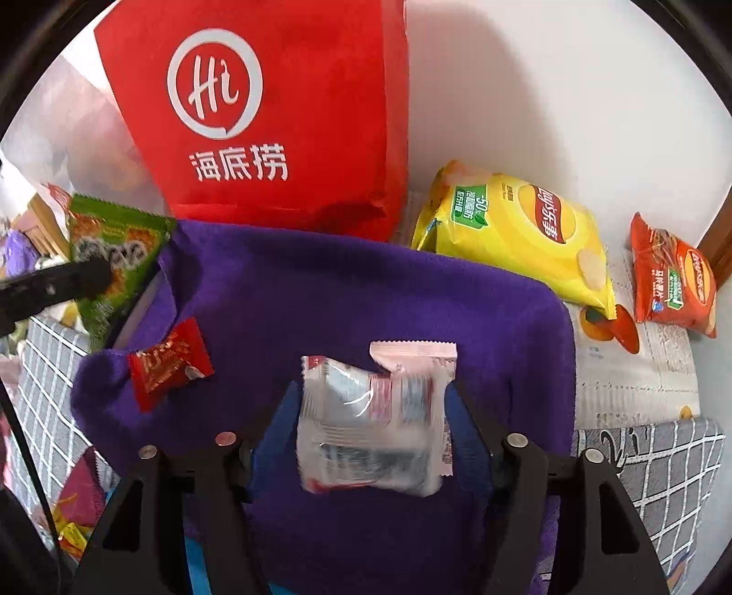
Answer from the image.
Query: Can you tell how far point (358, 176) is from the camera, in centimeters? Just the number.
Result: 15.5
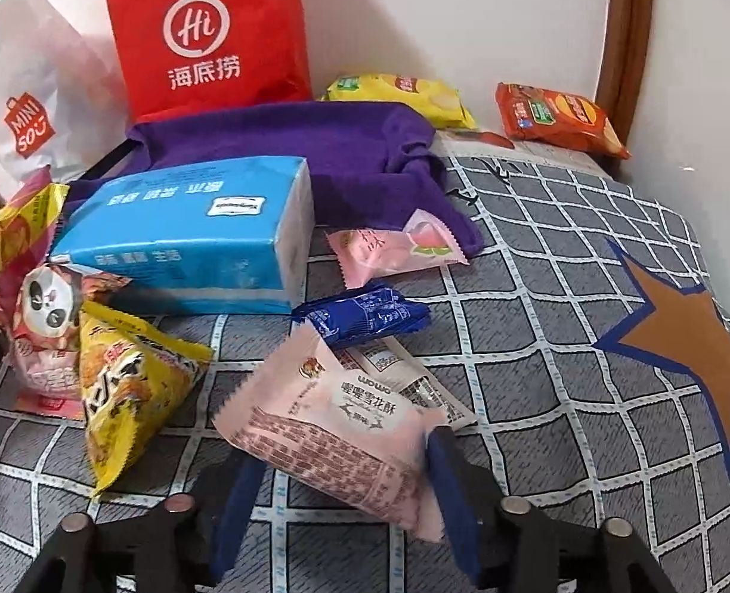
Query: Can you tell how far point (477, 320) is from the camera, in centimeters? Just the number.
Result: 18.9
